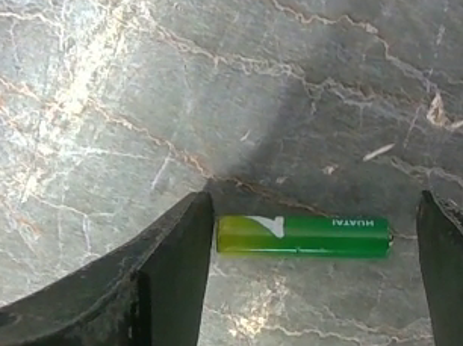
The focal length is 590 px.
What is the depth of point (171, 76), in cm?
14.5
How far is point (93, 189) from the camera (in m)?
0.152
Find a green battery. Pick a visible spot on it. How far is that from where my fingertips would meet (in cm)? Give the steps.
Where the fingertips would meet: at (312, 204), depth ≈ 14.9 cm
Green battery: at (241, 236), depth ≈ 14.7 cm
Forward = object depth - fingertip depth = 14.7 - 14.9 = -0.2 cm
Right of the fingertips ≈ -1.8 cm
Down from the fingertips ≈ 0.8 cm
Total distance = sqrt(forward^2 + right^2 + down^2) = sqrt((-0.2)^2 + (-1.8)^2 + 0.8^2) = 2.0 cm
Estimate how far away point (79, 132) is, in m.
0.149
